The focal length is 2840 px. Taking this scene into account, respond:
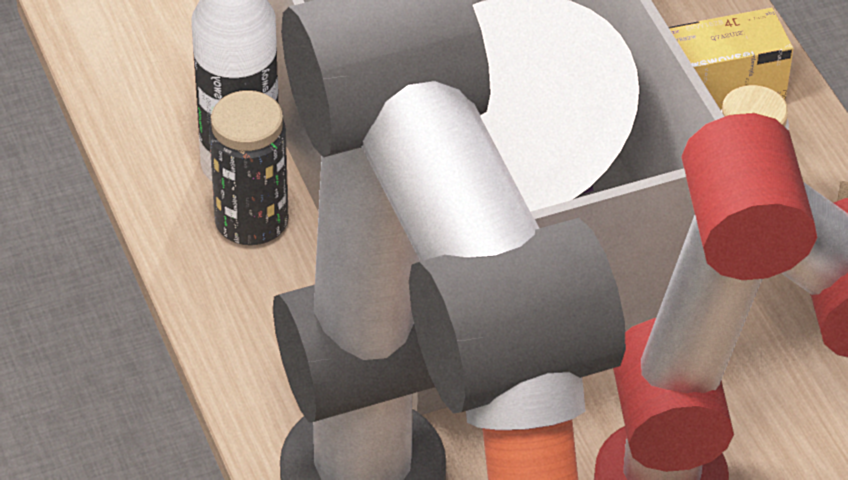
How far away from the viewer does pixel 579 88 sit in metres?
2.522

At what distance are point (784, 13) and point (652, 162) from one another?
157.0 cm

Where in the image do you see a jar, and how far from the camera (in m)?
(249, 168), 2.545 m

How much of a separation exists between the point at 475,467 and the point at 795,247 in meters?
0.437

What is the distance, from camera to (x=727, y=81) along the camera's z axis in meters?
2.711

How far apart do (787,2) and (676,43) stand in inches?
66.48

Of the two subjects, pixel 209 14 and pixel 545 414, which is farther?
pixel 209 14

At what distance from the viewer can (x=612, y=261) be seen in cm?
244.3

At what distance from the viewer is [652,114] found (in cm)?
258.6

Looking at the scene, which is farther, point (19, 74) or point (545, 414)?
point (19, 74)

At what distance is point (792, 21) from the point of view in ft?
13.536

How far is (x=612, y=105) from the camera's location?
2.491 meters

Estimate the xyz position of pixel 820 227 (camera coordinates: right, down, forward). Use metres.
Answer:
(0.302, -0.010, 2.166)

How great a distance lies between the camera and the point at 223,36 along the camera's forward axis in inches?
99.73

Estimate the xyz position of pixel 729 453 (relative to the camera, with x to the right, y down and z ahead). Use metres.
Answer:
(0.266, 0.186, 2.478)

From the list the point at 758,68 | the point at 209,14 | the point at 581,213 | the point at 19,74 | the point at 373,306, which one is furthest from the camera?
the point at 19,74

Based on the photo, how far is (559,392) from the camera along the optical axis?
193.3cm

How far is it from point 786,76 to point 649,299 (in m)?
0.342
